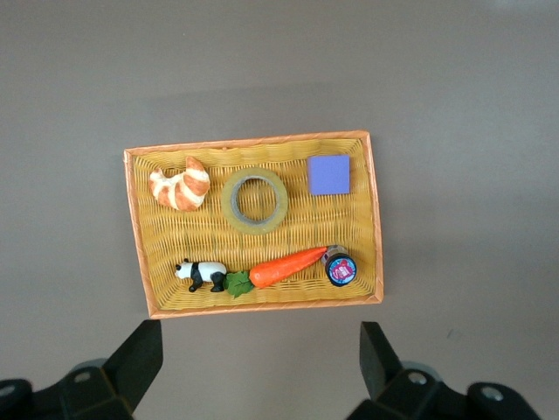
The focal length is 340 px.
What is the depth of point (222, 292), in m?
0.60
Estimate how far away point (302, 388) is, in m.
0.65
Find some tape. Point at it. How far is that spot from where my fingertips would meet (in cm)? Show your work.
Where the fingertips would meet: pixel (261, 341), depth ≈ 16.4 cm
Tape: pixel (249, 227), depth ≈ 56.4 cm
Forward = object depth − fingertip depth = 56.4 − 16.4 = 40.0 cm
Right of the fingertips ≈ -4.4 cm
Down from the fingertips ≈ -4.0 cm
Straight-line distance = √(forward² + right² + down²) = √(40.0² + (-4.4)² + (-4.0)²) = 40.4 cm
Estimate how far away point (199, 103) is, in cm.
59.2
